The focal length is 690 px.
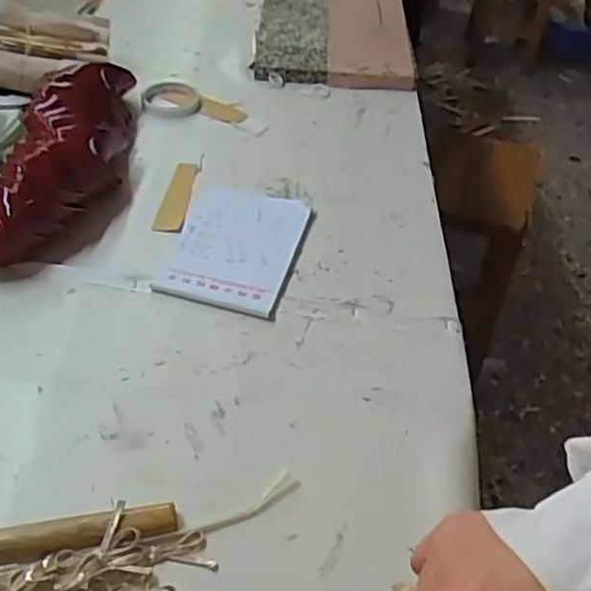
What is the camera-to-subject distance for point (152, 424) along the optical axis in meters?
0.674

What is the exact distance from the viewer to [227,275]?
2.745ft

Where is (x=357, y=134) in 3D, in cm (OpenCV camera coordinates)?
(9.8, -25.5, 111.1)

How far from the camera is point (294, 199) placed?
37.51 inches

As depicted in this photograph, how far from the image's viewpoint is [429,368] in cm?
75.5

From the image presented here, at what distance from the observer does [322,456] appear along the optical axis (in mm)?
662

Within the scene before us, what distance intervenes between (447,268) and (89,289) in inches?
17.19

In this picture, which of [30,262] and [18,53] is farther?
[18,53]

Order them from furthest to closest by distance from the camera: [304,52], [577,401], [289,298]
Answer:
[577,401] > [304,52] > [289,298]

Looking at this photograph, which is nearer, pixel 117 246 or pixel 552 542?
pixel 552 542

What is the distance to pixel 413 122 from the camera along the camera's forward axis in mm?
1144

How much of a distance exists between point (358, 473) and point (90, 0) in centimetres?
141.7

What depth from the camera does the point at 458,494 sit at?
0.648 meters

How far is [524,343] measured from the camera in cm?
181.7

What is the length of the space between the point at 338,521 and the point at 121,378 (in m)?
0.269

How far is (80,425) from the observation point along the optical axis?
66.6 centimetres

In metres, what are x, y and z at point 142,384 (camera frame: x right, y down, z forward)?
(-0.160, 0.093, 0.712)

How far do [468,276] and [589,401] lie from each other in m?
0.470

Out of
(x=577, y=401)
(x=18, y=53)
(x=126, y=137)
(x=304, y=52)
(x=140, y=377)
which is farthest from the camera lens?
(x=577, y=401)

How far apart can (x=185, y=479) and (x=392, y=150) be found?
0.649 m

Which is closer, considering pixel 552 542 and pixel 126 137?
pixel 552 542

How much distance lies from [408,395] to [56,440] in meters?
0.358

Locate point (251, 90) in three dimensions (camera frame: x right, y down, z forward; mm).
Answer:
(-77, -356, 1214)
